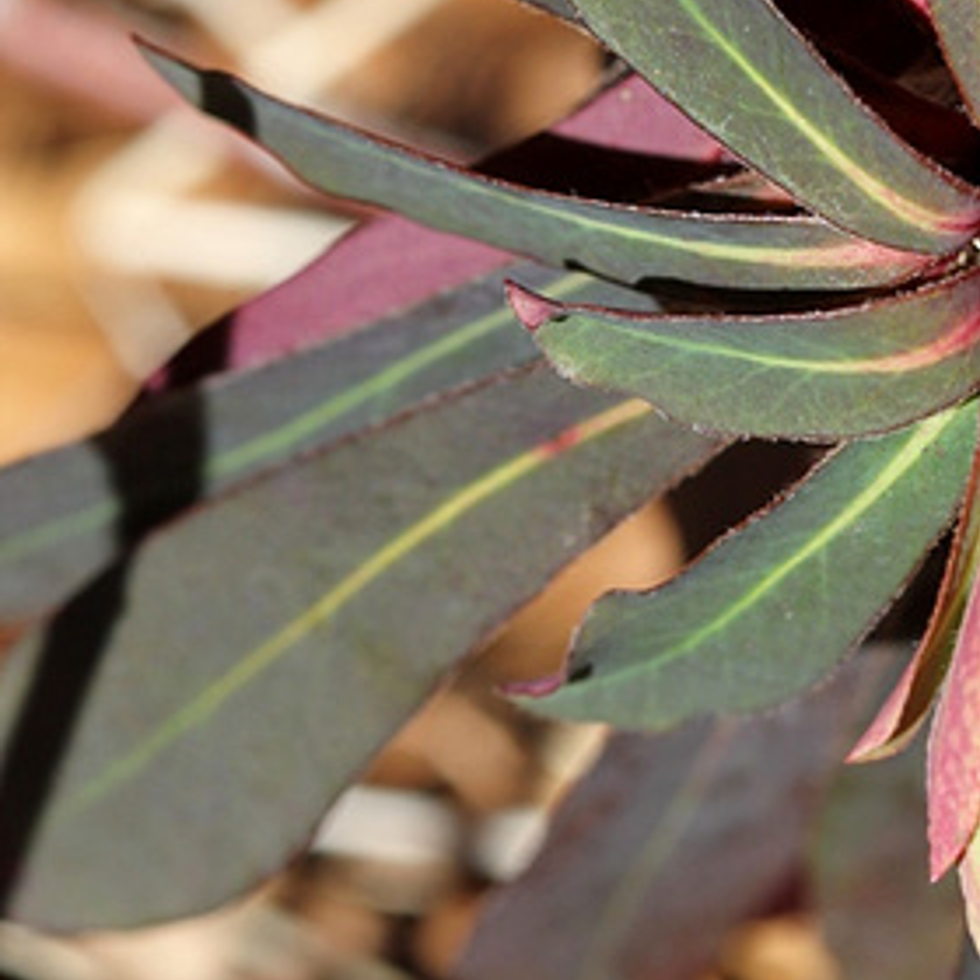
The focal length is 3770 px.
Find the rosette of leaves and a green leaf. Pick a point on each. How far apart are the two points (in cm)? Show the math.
Rosette of leaves: at (974, 264), depth ≈ 20.2 cm
Green leaf: at (544, 211), depth ≈ 19.8 cm
Difference across the image ≈ 2.3 cm
Depth difference = 20.2 - 19.8 = 0.4 cm
Distance = sqrt(difference across the image^2 + depth difference^2) = sqrt(2.3^2 + 0.4^2) = 2.3 cm
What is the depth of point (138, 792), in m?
0.227
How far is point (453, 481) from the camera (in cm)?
22.0
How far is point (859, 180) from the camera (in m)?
0.194
